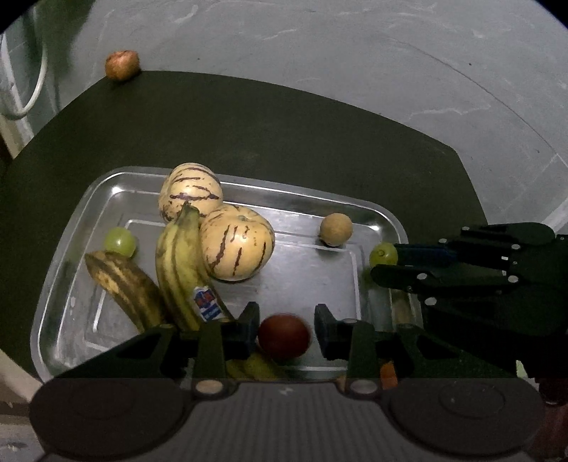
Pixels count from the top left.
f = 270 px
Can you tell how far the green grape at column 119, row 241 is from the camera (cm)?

16.4 cm

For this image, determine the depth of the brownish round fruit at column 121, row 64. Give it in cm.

28.7 cm

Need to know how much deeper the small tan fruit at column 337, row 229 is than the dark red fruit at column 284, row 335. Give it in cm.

7.5 cm

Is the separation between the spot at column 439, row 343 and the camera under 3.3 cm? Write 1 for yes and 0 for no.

0

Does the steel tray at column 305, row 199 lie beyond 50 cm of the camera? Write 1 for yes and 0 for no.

0

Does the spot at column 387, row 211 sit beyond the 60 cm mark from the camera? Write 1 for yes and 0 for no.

0

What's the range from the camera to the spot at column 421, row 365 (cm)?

6.6 cm

